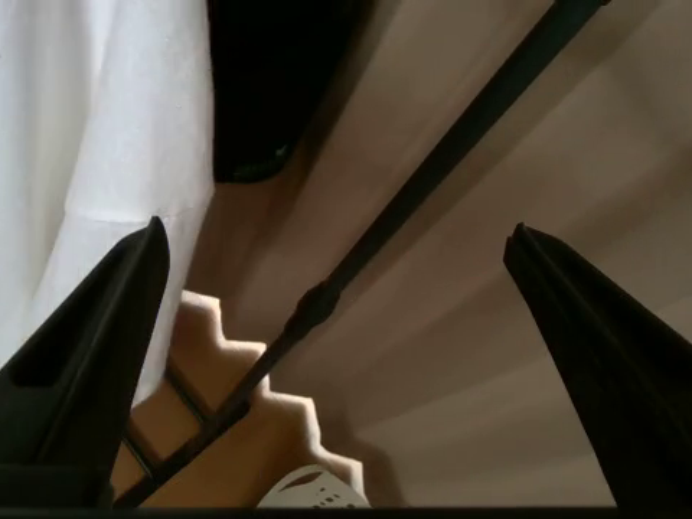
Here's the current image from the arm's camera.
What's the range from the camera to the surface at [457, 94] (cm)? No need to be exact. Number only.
59
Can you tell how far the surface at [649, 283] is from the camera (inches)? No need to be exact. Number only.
22
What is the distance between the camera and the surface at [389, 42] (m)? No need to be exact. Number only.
0.60
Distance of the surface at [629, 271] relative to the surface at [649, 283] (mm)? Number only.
23
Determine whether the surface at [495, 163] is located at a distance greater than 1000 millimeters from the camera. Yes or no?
No.
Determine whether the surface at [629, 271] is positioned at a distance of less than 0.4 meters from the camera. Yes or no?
No.
